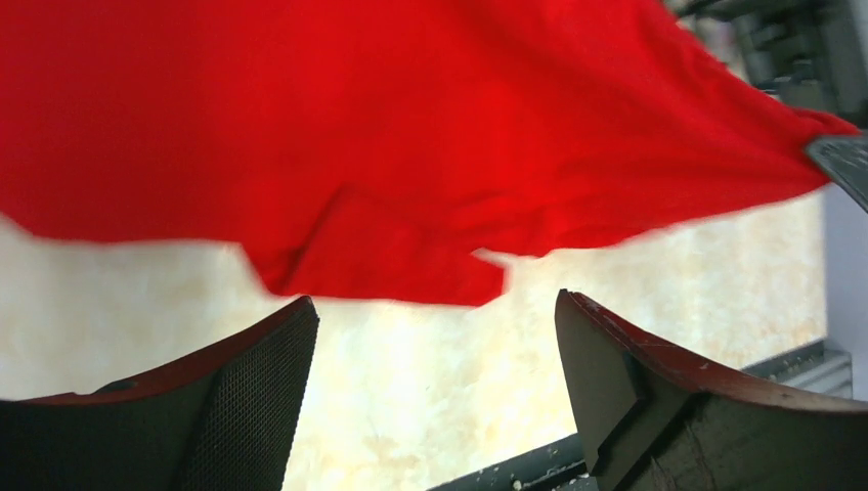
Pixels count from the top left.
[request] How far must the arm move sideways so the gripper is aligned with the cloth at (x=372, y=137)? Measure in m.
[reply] 0.048 m to the left
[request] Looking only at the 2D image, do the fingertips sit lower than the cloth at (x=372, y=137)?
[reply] yes
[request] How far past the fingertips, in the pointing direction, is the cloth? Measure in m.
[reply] about 0.170 m
